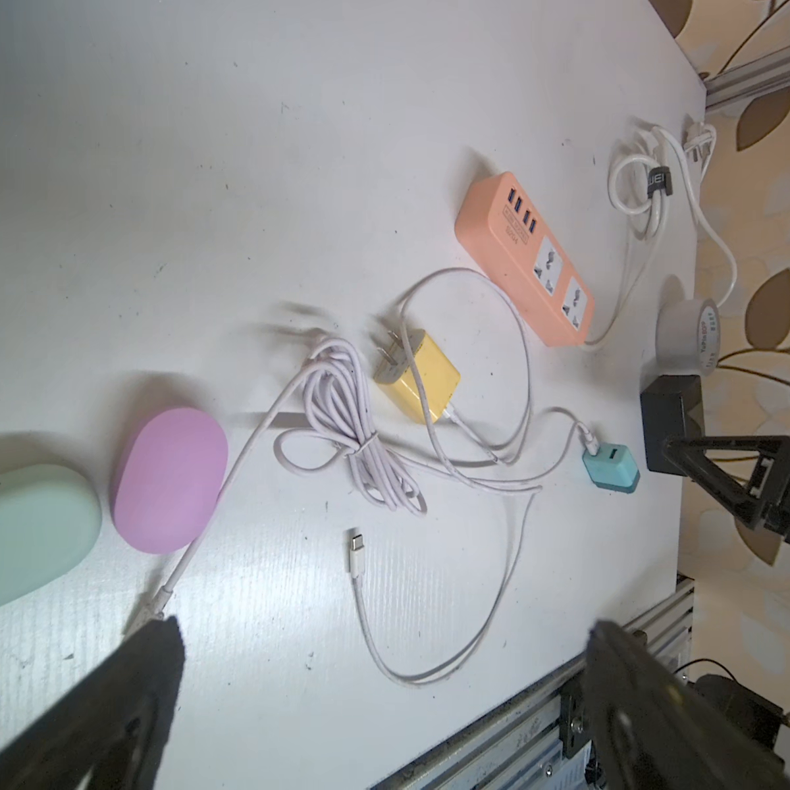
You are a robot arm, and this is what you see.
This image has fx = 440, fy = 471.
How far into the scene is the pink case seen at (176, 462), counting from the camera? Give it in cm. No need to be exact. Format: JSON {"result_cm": 19}
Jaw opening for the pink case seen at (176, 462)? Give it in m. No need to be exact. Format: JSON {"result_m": 0.04}
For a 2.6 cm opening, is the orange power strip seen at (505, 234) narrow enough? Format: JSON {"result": false}
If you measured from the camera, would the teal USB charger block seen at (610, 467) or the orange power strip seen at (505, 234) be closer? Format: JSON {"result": "orange power strip"}
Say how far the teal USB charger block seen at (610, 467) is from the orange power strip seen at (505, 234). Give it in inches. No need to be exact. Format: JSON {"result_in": 10}
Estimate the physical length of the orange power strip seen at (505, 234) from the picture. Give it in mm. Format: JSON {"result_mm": 159}
